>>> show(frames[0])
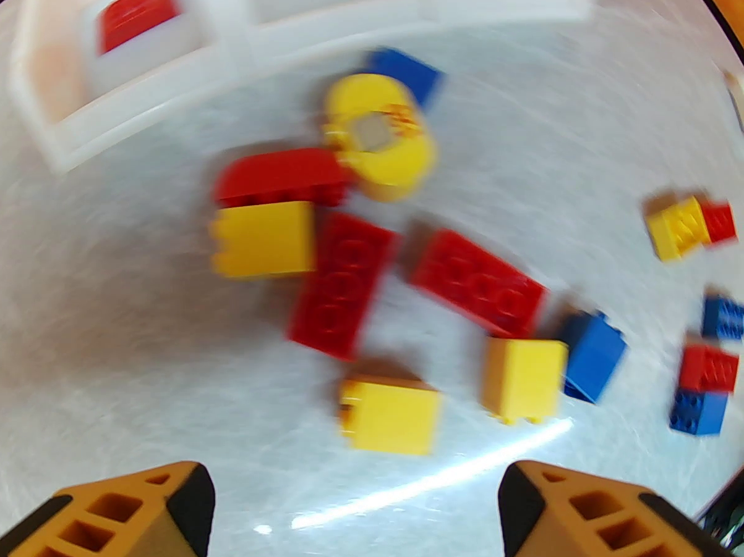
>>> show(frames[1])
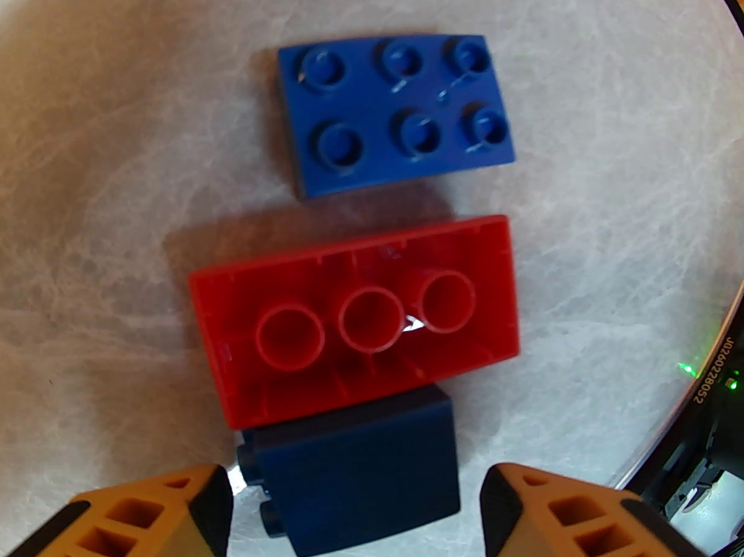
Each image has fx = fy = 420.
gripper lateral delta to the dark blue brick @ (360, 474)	7 millimeters to the right
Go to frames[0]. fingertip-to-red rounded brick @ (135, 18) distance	279 millimeters
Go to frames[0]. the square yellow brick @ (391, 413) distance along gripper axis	67 millimeters
